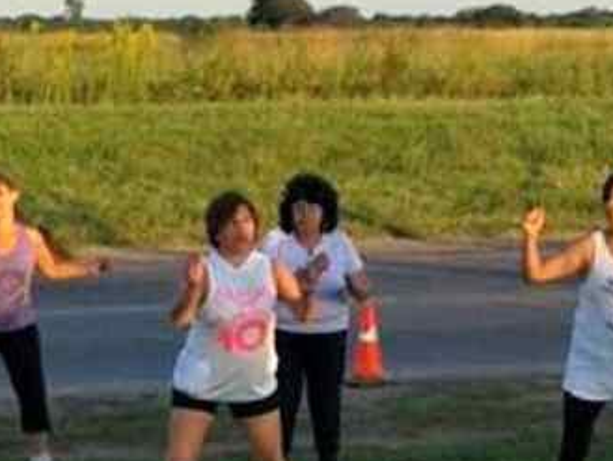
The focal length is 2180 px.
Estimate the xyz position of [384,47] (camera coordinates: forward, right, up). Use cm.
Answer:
(3368, 121, 283)

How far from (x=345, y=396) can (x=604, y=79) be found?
75.0 ft

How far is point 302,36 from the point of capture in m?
34.6

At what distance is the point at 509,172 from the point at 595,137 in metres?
2.36

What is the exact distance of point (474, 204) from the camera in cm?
2201

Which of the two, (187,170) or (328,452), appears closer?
(328,452)

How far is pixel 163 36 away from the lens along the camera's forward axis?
32.6 meters

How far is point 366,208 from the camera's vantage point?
2155 cm

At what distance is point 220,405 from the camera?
830 centimetres

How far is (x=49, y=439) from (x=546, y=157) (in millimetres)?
14649

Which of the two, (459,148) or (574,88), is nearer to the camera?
(459,148)

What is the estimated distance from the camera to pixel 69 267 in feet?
33.1

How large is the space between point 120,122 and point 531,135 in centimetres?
487

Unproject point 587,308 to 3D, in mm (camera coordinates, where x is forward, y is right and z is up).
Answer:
(8483, 1101, -307)

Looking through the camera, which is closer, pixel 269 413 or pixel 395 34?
pixel 269 413

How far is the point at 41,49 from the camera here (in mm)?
31506

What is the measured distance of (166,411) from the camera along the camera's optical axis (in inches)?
455

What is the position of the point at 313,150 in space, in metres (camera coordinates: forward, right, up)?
(24.42, 0.09, 0.90)

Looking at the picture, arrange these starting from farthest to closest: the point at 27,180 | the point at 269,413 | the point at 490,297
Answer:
the point at 27,180 → the point at 490,297 → the point at 269,413

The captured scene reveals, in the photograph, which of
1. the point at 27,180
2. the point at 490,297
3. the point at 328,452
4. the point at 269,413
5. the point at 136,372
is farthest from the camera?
the point at 27,180

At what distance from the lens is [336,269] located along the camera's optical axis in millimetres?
10036

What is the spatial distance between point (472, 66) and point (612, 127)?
7705mm

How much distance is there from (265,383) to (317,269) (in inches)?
41.4
